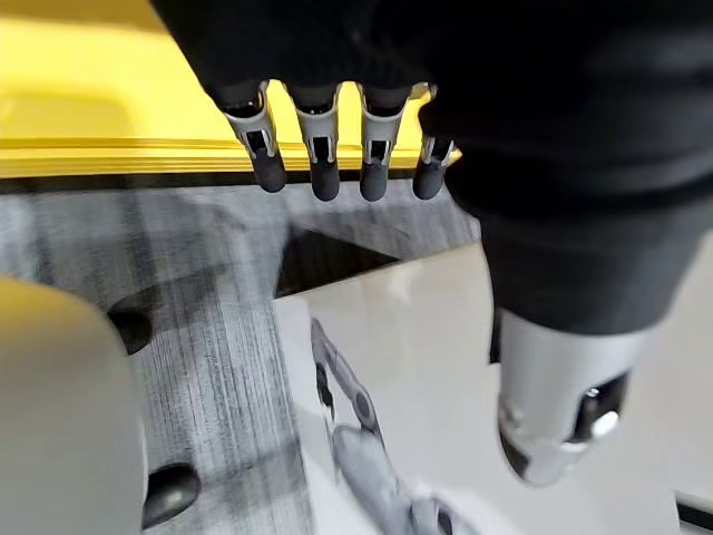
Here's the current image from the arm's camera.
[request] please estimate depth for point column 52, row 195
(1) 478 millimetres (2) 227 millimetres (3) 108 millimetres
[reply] (1) 478 millimetres
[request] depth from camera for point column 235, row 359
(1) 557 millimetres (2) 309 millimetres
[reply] (1) 557 millimetres
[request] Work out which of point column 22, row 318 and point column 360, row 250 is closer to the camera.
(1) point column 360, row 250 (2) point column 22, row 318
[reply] (2) point column 22, row 318
